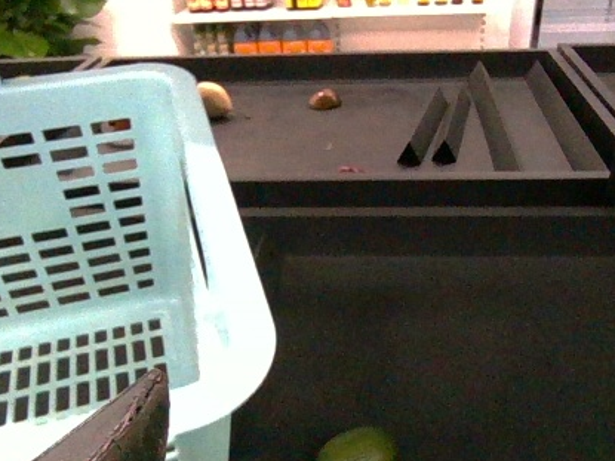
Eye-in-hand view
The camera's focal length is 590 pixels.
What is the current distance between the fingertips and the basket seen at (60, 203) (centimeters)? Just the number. 38.4
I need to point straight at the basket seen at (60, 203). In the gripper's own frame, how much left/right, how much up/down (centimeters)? 22.0 left, 9.9 down
